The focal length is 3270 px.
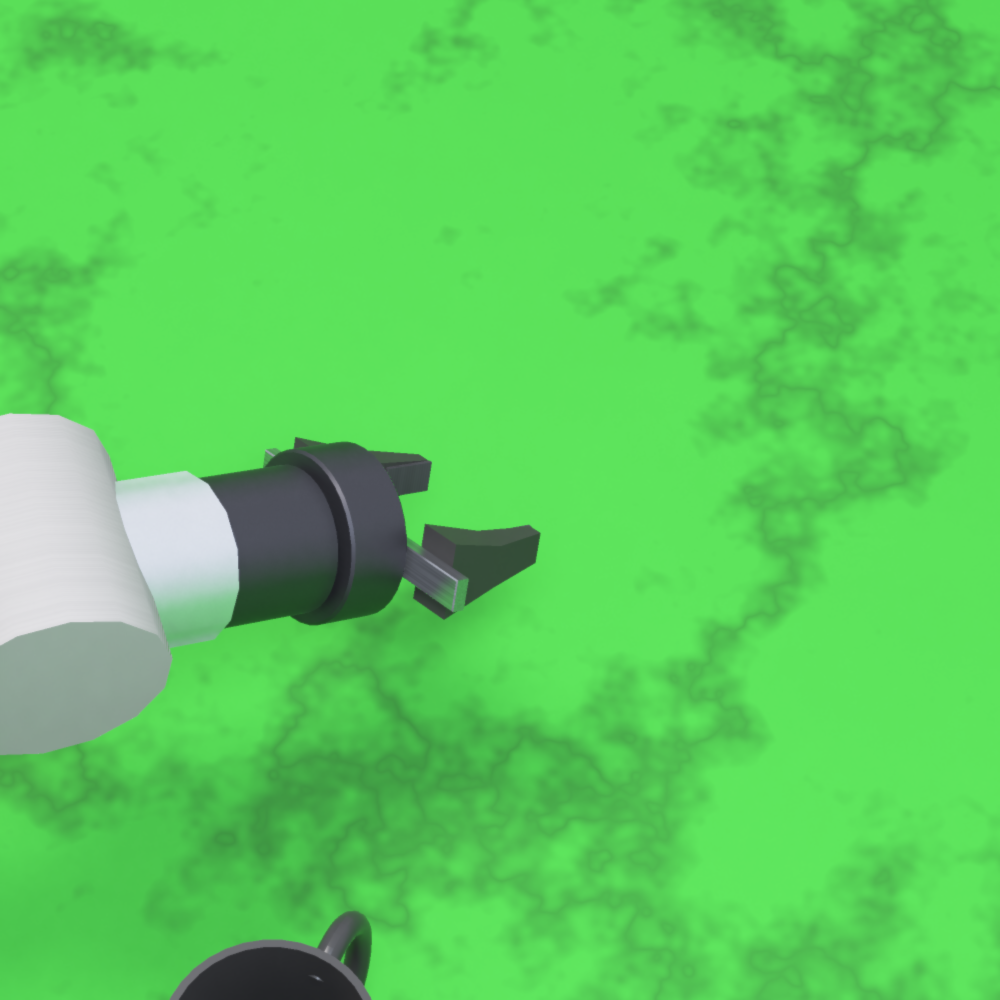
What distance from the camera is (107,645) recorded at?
3.714 feet

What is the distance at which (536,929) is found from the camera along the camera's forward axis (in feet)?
4.278

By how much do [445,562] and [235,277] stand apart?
30.0cm

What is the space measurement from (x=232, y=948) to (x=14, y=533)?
0.562 ft

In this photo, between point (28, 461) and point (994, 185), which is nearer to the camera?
point (28, 461)

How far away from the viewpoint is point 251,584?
1197 millimetres

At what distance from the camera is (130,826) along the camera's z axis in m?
1.326

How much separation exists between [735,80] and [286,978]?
0.549 m

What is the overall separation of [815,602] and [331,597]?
10.00 inches

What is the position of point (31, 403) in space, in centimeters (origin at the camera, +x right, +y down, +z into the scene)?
(-20.6, -4.2, 144.0)

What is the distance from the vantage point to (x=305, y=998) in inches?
47.57

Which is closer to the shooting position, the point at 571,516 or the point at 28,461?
the point at 28,461

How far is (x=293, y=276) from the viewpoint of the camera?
58.34 inches

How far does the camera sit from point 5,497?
1.140 metres

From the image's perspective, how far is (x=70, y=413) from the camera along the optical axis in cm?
143.8

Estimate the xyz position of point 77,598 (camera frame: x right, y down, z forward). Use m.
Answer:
(-0.145, 0.034, 1.120)

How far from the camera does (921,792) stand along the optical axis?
1.342 m

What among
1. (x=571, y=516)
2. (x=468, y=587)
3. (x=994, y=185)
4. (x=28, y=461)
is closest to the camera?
(x=28, y=461)

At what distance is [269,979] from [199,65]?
1.712 ft

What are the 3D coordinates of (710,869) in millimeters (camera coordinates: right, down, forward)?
(85, 149, 1320)

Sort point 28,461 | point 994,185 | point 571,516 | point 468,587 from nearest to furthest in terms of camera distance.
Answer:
point 28,461 → point 468,587 → point 571,516 → point 994,185

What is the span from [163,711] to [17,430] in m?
0.231
